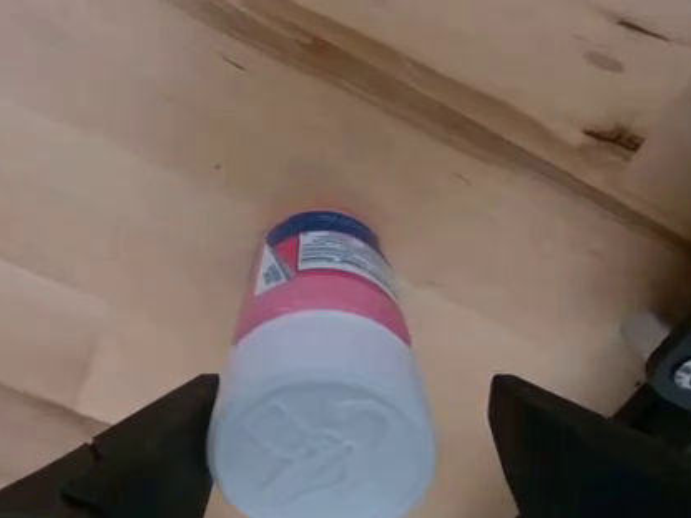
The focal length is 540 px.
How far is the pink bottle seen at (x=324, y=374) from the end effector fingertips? 3.3 cm, roughly.
